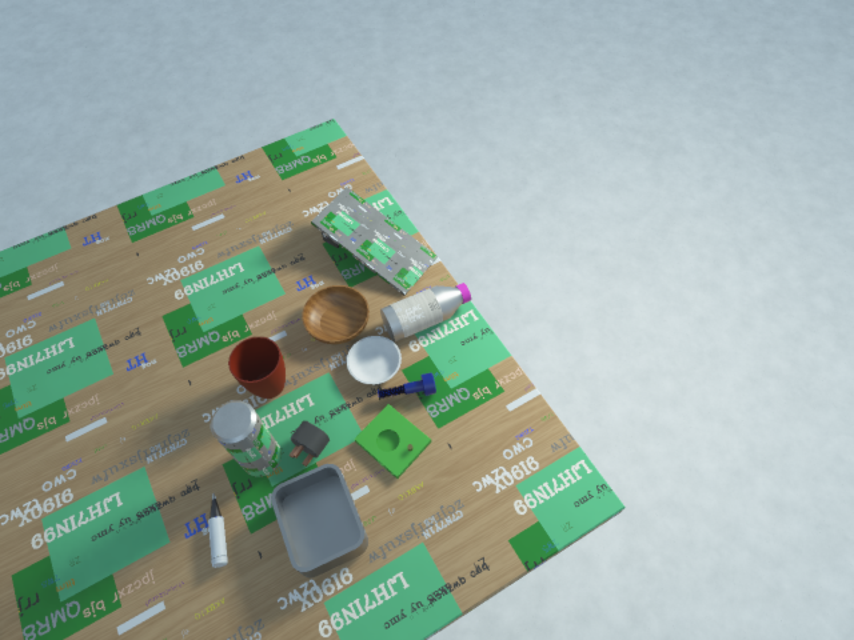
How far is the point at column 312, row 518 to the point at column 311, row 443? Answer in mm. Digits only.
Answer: 93
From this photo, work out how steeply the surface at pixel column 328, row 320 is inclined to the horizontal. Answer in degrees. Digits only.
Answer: 0
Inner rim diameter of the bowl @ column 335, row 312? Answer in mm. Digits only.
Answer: 95
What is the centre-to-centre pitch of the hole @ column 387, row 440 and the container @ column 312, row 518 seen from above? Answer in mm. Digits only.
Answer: 132
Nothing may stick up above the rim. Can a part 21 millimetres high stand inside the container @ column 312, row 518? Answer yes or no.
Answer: yes
